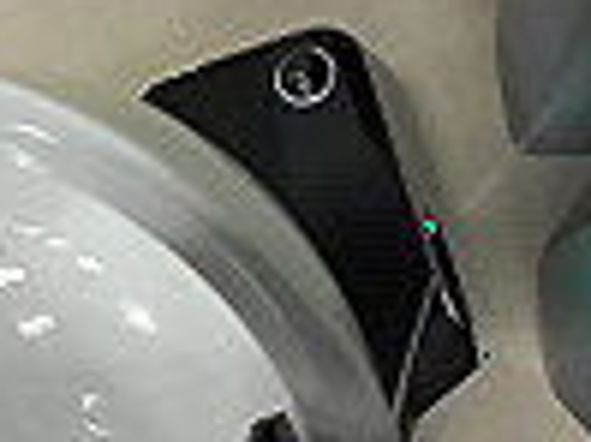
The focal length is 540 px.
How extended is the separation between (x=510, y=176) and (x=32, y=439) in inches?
28.46

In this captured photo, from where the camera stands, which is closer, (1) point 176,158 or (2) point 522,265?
(1) point 176,158

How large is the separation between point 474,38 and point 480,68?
0.144 ft

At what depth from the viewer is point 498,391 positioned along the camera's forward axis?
31.09 inches

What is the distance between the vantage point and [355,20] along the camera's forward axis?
73.9 centimetres

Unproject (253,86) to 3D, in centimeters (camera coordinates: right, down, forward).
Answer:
(-4.2, -13.4, 53.1)

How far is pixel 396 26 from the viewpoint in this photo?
73.2cm

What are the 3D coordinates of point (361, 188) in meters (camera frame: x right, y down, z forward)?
(0.058, -0.030, 0.495)

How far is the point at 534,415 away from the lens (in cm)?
78.5

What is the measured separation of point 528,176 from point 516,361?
25.5 cm

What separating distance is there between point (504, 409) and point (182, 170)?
764 mm

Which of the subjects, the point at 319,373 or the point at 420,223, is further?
the point at 420,223

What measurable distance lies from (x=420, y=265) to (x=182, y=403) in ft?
1.086

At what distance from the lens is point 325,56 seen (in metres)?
0.508

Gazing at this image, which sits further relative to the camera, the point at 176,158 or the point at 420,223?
the point at 420,223

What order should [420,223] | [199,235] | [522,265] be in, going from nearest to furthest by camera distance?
[199,235] < [420,223] < [522,265]

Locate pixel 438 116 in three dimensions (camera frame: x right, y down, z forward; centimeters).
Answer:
(17.8, -13.2, 70.0)

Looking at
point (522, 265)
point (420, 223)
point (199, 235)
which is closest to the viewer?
point (199, 235)

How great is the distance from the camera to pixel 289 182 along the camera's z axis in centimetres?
51.0

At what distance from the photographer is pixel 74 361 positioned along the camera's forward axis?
173mm

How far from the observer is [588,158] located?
763 millimetres

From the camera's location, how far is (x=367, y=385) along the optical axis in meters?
0.170

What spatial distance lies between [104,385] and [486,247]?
64.1cm
